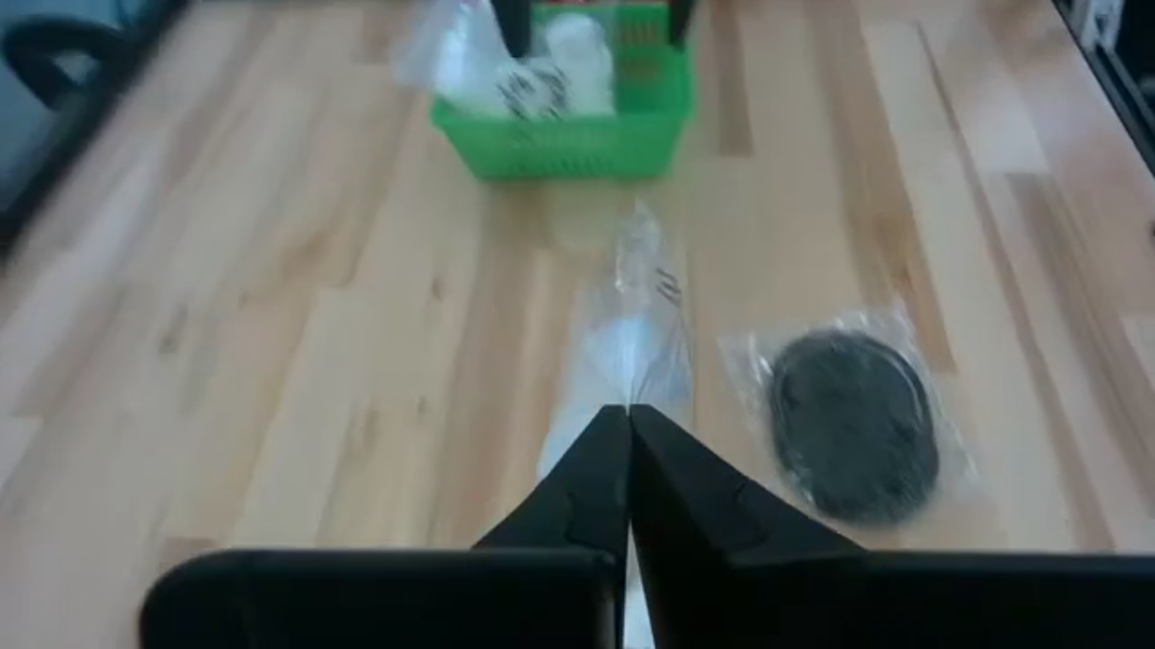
- Does the black round disc surpass 100 millimetres in width?
A) No
B) Yes
- A
- Say the depth of the green basket.
A) 231 millimetres
B) 347 millimetres
- B
